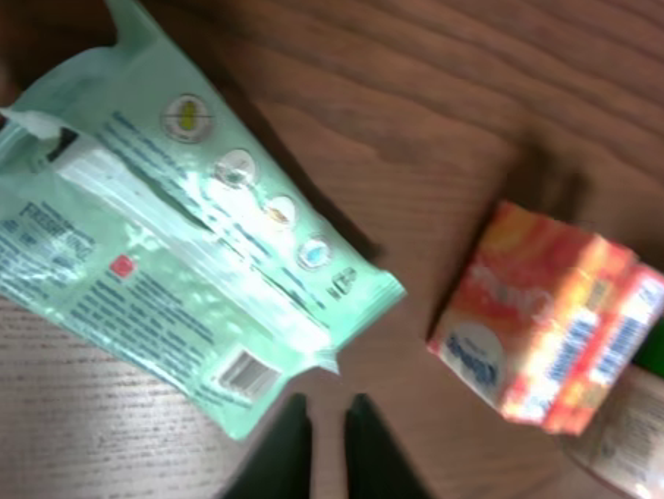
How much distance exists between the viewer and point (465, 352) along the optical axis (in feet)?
0.638

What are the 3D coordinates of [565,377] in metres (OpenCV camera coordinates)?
(0.088, 0.049, 0.181)

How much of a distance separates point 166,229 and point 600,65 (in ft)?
0.633

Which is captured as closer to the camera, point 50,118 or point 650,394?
point 50,118

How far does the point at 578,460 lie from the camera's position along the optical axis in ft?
0.787

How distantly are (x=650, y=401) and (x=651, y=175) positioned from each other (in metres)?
0.113

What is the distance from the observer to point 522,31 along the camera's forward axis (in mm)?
184

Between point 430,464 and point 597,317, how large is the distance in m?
0.124

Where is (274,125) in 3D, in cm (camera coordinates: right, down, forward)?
(-1.9, -4.1, 15.7)

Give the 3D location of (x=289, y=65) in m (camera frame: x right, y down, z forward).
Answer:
(-0.014, -0.059, 0.152)

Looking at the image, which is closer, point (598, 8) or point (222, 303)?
point (222, 303)

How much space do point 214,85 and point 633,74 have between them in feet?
0.622

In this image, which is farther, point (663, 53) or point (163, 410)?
point (663, 53)

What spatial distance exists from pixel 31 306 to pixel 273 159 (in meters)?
0.084

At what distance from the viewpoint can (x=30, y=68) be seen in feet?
0.406

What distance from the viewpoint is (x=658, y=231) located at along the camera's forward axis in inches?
10.45

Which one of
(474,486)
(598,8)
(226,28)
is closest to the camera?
(226,28)

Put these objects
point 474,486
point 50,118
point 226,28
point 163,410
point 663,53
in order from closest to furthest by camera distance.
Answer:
point 50,118 < point 226,28 < point 163,410 < point 663,53 < point 474,486

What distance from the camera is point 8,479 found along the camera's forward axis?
158 mm

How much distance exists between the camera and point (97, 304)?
13.6cm

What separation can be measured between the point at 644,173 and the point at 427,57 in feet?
0.482

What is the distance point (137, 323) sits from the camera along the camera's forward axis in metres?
0.142

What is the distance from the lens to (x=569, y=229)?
173 mm
